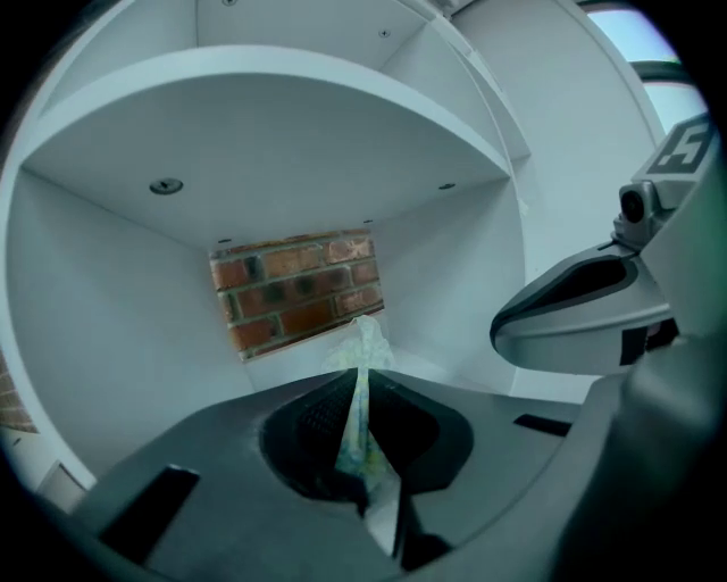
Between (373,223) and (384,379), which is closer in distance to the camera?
(384,379)

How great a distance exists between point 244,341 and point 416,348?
319 mm

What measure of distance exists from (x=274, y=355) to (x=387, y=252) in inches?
9.72

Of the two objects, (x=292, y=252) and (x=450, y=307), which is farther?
(x=292, y=252)

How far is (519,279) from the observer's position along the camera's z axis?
0.13m

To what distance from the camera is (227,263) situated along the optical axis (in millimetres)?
260

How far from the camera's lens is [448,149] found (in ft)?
0.22

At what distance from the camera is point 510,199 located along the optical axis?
0.11 metres

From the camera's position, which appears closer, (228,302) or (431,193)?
(431,193)

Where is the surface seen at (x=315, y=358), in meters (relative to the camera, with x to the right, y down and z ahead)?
(-0.080, 0.118, 0.268)

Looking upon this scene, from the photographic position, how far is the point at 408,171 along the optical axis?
9.3 cm

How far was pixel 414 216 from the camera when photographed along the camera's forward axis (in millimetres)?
213

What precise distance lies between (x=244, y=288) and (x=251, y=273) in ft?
0.10

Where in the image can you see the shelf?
(274, 125)

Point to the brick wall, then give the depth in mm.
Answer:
[298, 290], 335 mm

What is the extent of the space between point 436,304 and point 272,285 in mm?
289

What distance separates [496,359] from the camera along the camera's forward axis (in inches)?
6.21

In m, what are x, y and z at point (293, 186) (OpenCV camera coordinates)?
(-0.041, -0.059, 0.088)

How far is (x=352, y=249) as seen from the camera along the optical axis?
0.39 metres
